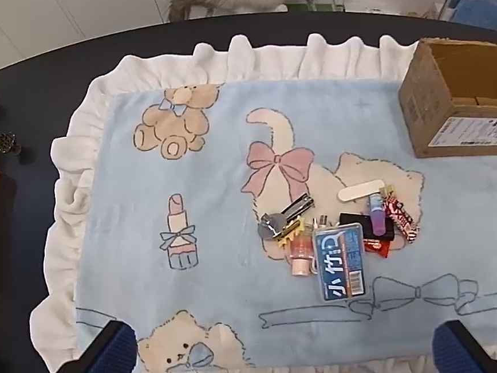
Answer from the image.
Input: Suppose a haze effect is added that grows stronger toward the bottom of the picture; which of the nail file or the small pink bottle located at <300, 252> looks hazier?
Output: the small pink bottle
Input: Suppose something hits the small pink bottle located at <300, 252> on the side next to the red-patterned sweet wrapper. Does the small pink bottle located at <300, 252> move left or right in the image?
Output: left
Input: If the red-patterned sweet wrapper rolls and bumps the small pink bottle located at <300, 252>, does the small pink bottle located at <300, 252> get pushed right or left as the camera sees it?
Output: left
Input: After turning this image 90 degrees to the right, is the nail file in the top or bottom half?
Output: bottom
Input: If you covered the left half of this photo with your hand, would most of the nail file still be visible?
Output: yes
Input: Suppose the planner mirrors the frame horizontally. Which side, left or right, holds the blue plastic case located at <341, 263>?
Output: left
